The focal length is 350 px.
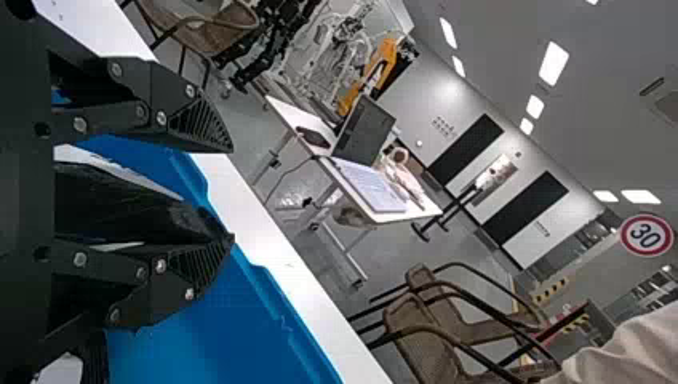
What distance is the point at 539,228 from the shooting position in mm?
7326

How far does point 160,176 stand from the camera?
0.297 m

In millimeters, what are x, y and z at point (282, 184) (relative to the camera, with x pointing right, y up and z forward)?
(-464, 42, 2593)

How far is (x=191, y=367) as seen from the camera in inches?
9.83

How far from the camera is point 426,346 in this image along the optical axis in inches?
51.85

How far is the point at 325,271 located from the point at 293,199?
67.9cm

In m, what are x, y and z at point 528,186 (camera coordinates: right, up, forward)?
(3.836, 0.083, 7.207)

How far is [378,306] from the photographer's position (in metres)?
1.650

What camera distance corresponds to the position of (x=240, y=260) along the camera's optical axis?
266 mm

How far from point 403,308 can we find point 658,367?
90.3 cm

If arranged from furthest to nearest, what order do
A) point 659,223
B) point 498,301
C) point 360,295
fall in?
point 498,301 > point 659,223 > point 360,295

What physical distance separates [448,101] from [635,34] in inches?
167.96

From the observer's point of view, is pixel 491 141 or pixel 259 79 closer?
pixel 259 79

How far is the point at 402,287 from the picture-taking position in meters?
2.100

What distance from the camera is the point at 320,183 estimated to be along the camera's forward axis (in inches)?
126.33

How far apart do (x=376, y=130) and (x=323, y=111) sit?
14.151 ft

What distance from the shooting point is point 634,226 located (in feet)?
12.330

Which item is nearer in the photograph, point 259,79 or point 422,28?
point 259,79

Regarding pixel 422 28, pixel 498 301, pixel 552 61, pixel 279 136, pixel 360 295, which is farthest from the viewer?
pixel 422 28

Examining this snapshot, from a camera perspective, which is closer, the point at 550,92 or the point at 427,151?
the point at 550,92

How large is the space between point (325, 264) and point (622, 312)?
8.830 m

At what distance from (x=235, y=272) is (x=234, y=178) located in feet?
0.840

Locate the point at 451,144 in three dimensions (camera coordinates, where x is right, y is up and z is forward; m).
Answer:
(2.255, 0.959, 7.296)
